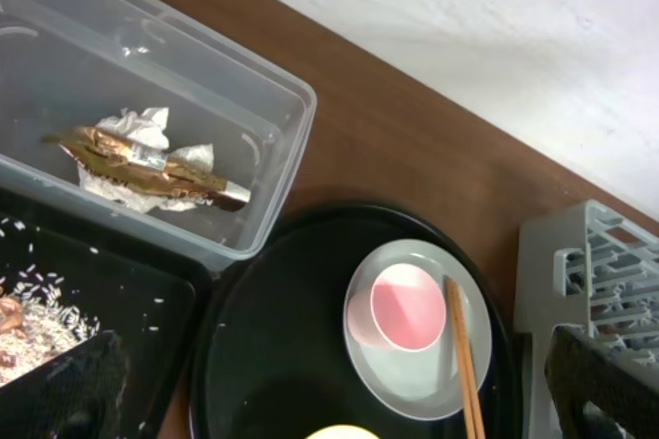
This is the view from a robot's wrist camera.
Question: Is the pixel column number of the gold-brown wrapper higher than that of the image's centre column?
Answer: no

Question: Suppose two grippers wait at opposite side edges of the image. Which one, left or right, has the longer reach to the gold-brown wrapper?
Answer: right

